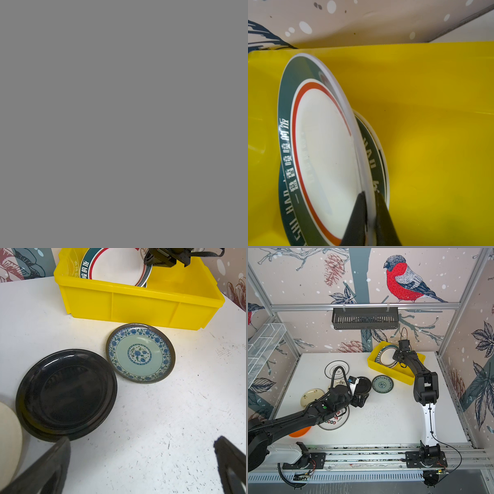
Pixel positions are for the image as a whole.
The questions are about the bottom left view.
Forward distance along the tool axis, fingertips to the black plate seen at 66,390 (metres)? 0.146
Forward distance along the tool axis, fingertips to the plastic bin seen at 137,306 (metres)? 0.278
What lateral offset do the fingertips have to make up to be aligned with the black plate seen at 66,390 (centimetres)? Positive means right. -12.7
